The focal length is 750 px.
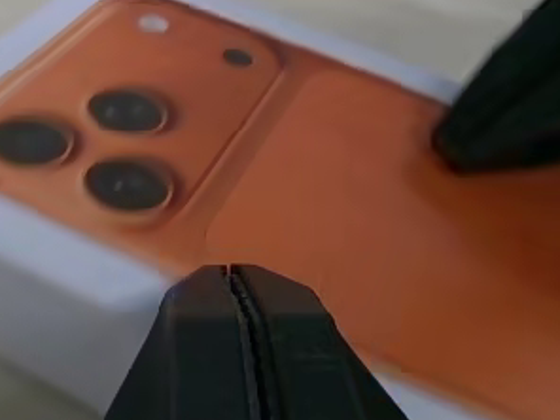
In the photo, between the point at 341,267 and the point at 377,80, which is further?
the point at 377,80

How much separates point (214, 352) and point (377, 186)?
0.073 m

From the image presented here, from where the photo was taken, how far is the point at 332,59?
0.537 ft

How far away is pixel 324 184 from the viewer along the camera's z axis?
13.4 cm

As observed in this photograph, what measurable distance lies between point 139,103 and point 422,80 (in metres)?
0.063

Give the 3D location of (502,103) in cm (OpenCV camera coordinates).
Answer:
(3.9, -1.9, 14.0)

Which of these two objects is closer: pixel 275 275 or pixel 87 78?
pixel 275 275

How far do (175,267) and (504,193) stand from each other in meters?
0.067

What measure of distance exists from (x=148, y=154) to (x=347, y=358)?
0.066m

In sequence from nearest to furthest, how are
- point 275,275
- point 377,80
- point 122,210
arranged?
1. point 275,275
2. point 122,210
3. point 377,80

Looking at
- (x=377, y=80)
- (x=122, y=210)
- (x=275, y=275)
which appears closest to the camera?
(x=275, y=275)

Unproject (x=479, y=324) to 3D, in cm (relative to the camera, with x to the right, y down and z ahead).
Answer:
(2.9, 1.7, 11.6)

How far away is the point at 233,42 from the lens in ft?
0.521

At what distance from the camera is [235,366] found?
0.069 m

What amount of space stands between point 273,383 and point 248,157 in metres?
0.070

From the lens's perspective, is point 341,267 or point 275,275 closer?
point 275,275

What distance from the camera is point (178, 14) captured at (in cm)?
16.1

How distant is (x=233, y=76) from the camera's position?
15.0 centimetres

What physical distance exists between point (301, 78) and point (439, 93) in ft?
0.097

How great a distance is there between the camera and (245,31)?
0.536 ft

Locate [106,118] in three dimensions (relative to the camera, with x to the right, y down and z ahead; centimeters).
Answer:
(-3.1, -1.6, 13.1)

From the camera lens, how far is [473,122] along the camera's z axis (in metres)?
0.143

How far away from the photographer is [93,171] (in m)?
0.121
